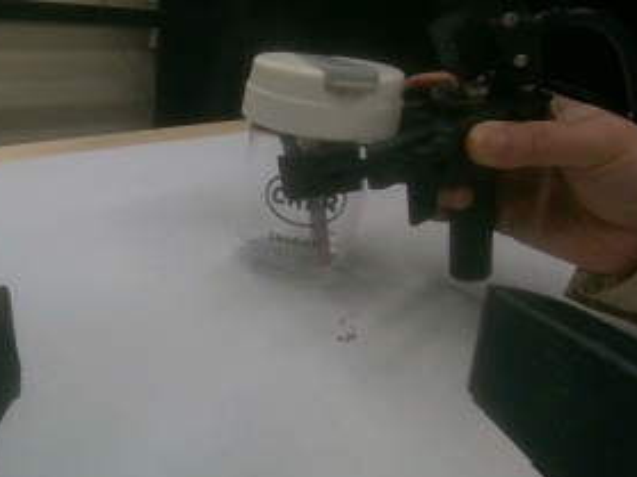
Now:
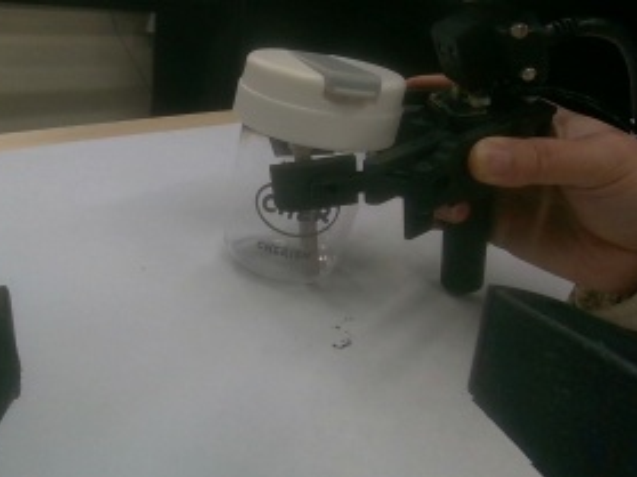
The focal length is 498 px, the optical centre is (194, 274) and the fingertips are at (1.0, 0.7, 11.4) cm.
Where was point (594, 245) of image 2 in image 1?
[594, 226]
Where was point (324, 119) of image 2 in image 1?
[326, 111]
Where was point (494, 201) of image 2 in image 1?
[498, 191]
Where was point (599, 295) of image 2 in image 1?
[599, 279]
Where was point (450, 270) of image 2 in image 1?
[458, 258]
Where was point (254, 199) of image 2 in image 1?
[264, 193]
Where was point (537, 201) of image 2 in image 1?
[538, 187]
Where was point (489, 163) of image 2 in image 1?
[486, 145]
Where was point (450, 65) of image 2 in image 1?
[449, 58]
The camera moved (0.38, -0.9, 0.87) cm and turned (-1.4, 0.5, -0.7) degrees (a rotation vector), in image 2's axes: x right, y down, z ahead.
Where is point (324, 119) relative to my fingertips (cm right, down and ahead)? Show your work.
In image 1: (326, 111)
Lens distortion: small, but the parallax is too slight for a reliable depth
Depth by eye ≈ 22.0 cm
Right of the camera = (x - centre x) · depth / focal length = (324 - 194) · 22.0 / 498 = 5.7 cm
Down from the camera = (y - centre y) · depth / focal length = (119 - 274) · 22.0 / 498 = -6.8 cm
From the fingertips = (right, down, depth) - fingertips = (5.7, -6.8, 22.0) - (1.0, 0.7, 11.4) = (4.7, -7.5, 10.6) cm
Is that point where the fingertips would close? no
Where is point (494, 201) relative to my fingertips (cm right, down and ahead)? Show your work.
In image 1: (498, 191)
Lens distortion: small, but the parallax is too slight for a reliable depth
Depth by eye ≈ 25.8 cm
Right of the camera ≈ 15.7 cm
Down from the camera ≈ -3.8 cm
From the fingertips = (right, down, depth) - fingertips = (15.7, -3.8, 25.8) - (1.0, 0.7, 11.4) = (14.7, -4.5, 14.4) cm
Is that point where the fingertips would close? no
